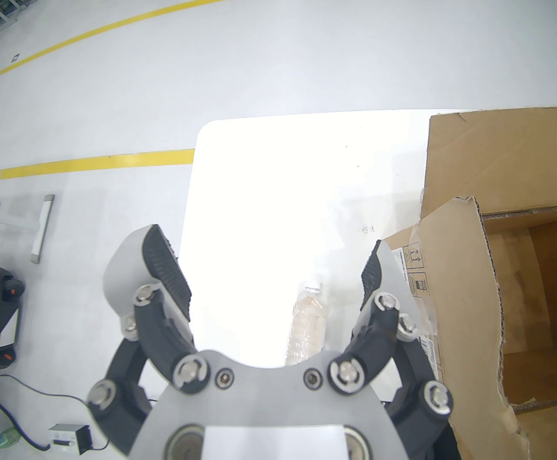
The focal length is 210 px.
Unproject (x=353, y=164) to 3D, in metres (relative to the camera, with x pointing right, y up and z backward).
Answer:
(0.185, 0.148, -0.453)

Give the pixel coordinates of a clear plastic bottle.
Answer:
[307,320]

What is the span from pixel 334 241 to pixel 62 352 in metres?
1.686

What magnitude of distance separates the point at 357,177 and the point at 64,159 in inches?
77.54

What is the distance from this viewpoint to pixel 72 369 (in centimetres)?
109.9

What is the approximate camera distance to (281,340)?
1.320 feet

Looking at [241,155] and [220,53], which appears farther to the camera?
[220,53]

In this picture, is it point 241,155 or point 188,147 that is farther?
point 188,147

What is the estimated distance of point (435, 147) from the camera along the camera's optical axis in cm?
17.1

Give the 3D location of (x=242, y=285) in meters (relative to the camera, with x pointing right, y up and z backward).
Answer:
(-0.058, -0.111, -0.437)

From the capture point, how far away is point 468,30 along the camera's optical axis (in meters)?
1.134

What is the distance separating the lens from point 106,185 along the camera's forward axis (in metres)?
1.305

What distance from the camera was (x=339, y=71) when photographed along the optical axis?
1.199m

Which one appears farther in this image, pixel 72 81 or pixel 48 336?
pixel 72 81

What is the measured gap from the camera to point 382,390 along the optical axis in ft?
1.178

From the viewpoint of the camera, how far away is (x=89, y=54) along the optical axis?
162.3cm

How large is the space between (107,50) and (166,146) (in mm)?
1257

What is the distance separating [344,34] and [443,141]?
1.640 metres
